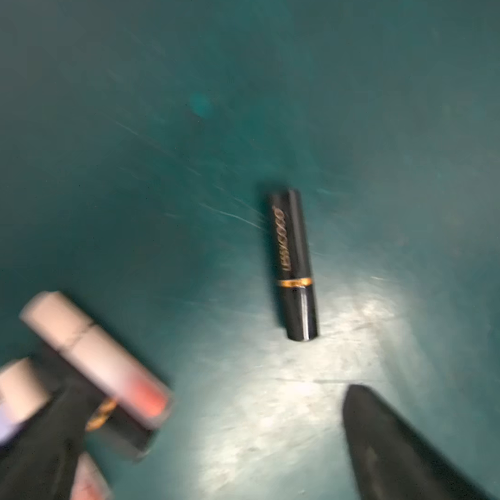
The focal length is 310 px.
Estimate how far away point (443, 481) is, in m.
0.060
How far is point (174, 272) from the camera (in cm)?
18.8
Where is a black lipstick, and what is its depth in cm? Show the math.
Location: (286, 213)
Edges: (281, 192), (303, 340)
Apparent size = sqrt((303 - 281)^2 + (340 - 192)^2) = 150 px
Physical size: about 8.3 cm
Distance = focal length * physical size / apparent size = 310 * 8.3 / 150 = 17.2 cm
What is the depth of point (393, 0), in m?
0.195
